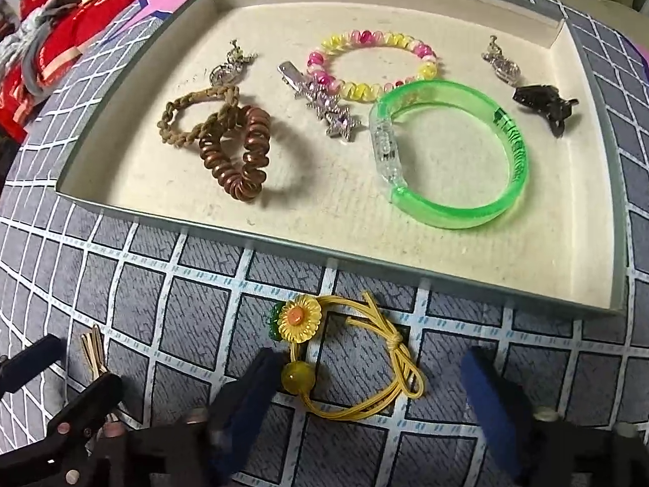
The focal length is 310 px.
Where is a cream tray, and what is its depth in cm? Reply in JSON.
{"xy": [557, 249], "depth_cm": 12.8}
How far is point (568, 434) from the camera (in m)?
0.063
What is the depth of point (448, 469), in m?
0.109
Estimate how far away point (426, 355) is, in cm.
12.0
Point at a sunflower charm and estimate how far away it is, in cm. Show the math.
Position in the image: (300, 317)
Opposite edges: (291, 341), (307, 295)
Size in the image = sqrt((307 - 291)**2 + (341 - 295)**2) = 49 px
Real size ~ 1.9 cm
Distance from the camera = focal length * real size / size in the image = 310 * 1.9 / 49 = 12.0 cm
